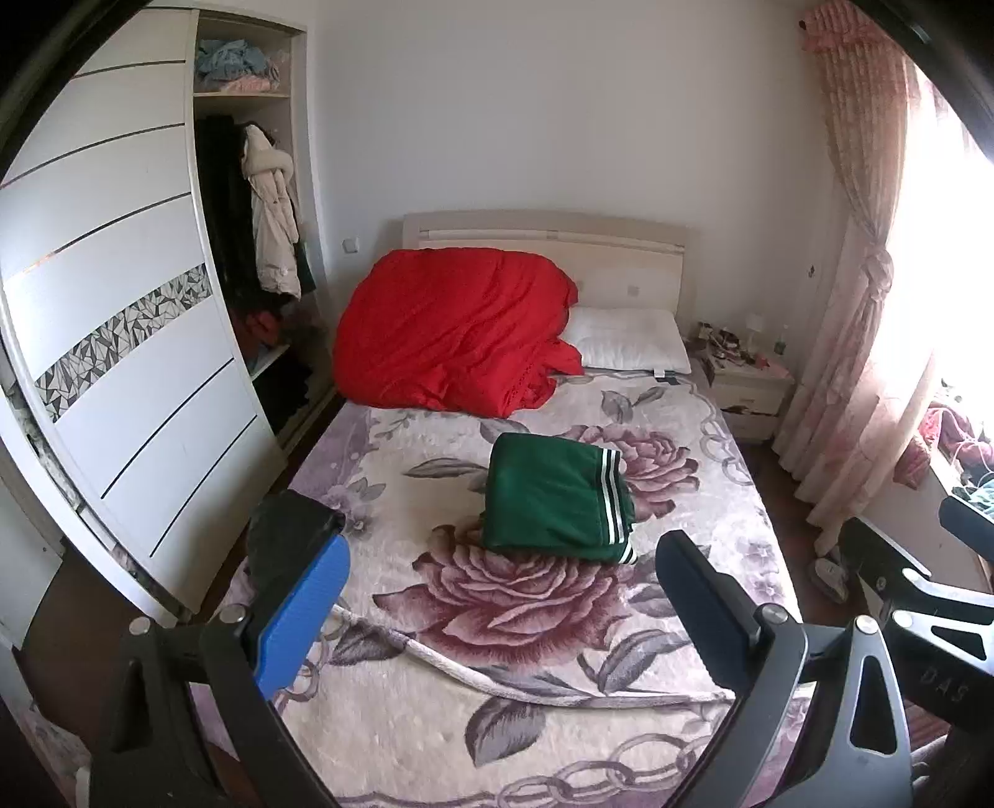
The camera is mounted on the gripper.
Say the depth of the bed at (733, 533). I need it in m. 0.759 meters
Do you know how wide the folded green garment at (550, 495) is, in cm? 31.1 centimeters
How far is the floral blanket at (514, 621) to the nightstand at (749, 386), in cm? 145.5 centimeters
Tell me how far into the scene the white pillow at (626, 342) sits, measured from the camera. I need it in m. 1.411 meters
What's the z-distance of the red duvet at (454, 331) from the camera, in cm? 117.2 centimeters
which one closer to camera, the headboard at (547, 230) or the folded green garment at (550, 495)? the folded green garment
